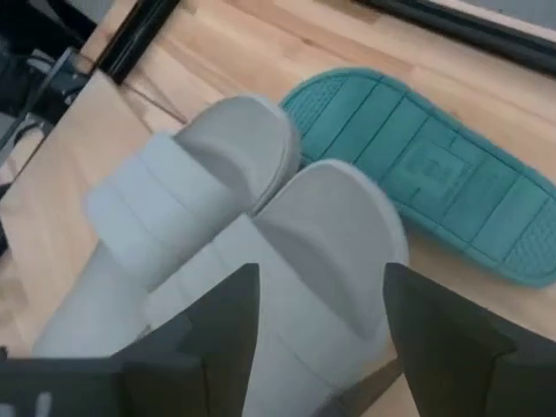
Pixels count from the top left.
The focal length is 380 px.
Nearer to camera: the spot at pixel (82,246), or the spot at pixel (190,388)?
the spot at pixel (190,388)
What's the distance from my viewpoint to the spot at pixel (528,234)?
~26.2 centimetres
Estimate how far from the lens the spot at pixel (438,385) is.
~7.4 centimetres
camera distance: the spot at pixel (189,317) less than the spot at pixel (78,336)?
yep
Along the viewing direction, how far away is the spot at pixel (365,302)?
~17.6 centimetres
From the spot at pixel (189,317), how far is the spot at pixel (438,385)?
~5.2 centimetres
